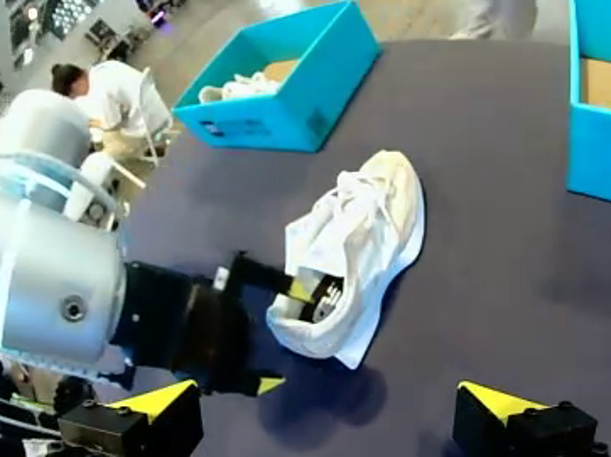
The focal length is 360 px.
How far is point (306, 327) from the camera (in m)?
0.346
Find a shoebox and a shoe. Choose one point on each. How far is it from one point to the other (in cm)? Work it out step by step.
Shoebox: pixel (323, 48), depth ≈ 53.7 cm
Shoe: pixel (360, 236), depth ≈ 36.1 cm
Difference in the image plane ≈ 34.6 cm
Depth difference = 53.7 - 36.1 = 17.6 cm
Distance = √(difference in the image plane² + depth difference²) = √(34.6² + 17.6²) = 38.8 cm
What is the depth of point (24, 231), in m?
0.149
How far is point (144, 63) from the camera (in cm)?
505.1
